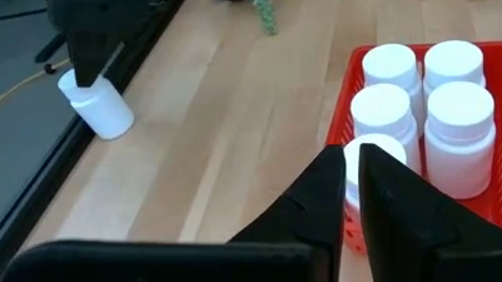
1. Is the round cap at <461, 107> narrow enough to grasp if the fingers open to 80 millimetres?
yes
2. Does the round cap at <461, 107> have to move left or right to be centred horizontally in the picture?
left
